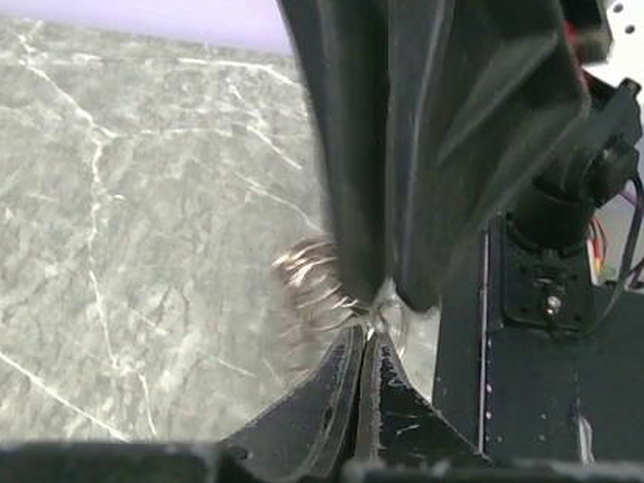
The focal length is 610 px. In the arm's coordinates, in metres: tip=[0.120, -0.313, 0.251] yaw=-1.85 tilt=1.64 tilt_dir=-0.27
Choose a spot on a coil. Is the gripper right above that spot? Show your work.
Coil: pixel (320, 309)
Where the gripper would land: (368, 345)
Offset right in the picture ~ -0.035 m
Offset up in the picture ~ 0.196 m
Picture right, in the arm's axes = (cos(yaw), sin(yaw)) = (cos(-1.85), sin(-1.85)) = (-0.276, -0.961)
Picture up, in the arm's axes = (-sin(yaw), cos(yaw)) = (0.961, -0.276)
Move = offset right * picture right + offset up * picture up = -0.035 * (-0.276, -0.961) + 0.196 * (0.961, -0.276) = (0.198, -0.020) m
Goal = tip + move = (0.120, -0.313) + (0.198, -0.020) = (0.318, -0.333) m
Distance to move = sqrt(0.198**2 + (-0.020)**2) = 0.199 m
Lined up (within 0.02 m)? 0.199 >= 0.02, so no
